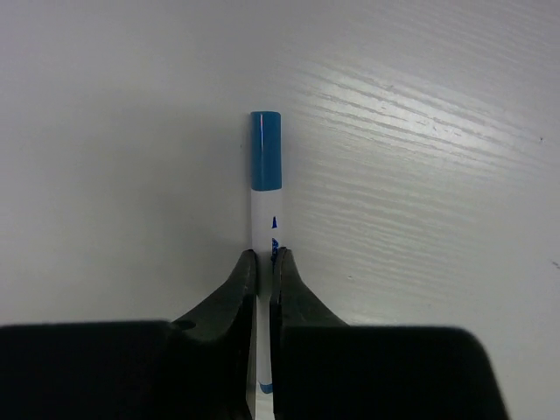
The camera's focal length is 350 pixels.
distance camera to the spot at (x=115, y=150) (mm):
147
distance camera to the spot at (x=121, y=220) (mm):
152
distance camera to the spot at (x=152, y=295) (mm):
159
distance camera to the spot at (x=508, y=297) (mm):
160
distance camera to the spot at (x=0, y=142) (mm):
145
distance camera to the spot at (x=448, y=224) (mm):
154
